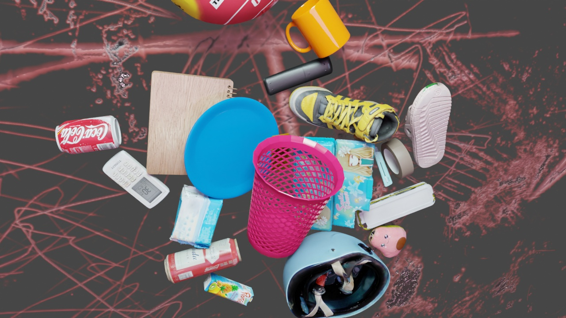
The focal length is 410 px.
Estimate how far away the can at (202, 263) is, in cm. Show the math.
Edges: (164, 270), (238, 249)
Actual size across the view ~ 17.9 cm
Size in pixels = sqrt((238 - 164)**2 + (270 - 249)**2) = 77 px
Distance = focal length * actual size / size in pixels = 410 * 17.9 / 77 = 95.3 cm
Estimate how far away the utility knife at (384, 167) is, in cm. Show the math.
Edges: (375, 147), (389, 186)
Actual size across the view ~ 10.1 cm
Size in pixels = sqrt((389 - 375)**2 + (186 - 147)**2) = 41 px
Distance = focal length * actual size / size in pixels = 410 * 10.1 / 41 = 101.0 cm
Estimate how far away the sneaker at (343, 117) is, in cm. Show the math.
Edges: (289, 100), (397, 128)
Actual size across the view ~ 23.8 cm
Size in pixels = sqrt((397 - 289)**2 + (128 - 100)**2) = 112 px
Distance = focal length * actual size / size in pixels = 410 * 23.8 / 112 = 87.1 cm
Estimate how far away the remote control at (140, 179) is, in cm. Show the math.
Edges: (110, 158), (160, 202)
Actual size across the view ~ 14.0 cm
Size in pixels = sqrt((160 - 110)**2 + (202 - 158)**2) = 67 px
Distance = focal length * actual size / size in pixels = 410 * 14.0 / 67 = 85.7 cm
